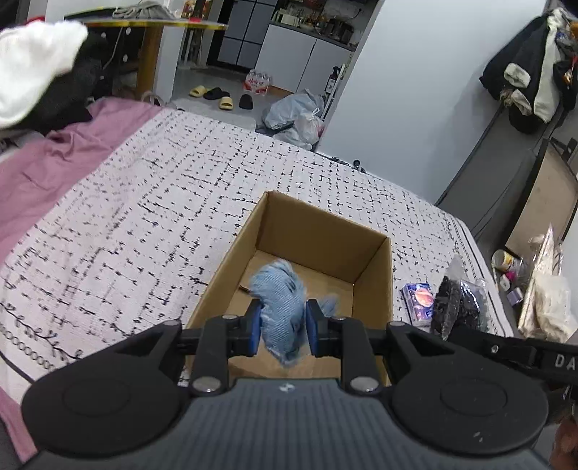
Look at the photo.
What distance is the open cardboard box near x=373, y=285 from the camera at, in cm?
29.1
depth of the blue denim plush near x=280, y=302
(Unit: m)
0.142
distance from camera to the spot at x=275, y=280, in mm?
148
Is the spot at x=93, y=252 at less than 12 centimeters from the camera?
No.
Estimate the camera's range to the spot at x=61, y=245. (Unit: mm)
272
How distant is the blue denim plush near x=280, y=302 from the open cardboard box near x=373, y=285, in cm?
18.1
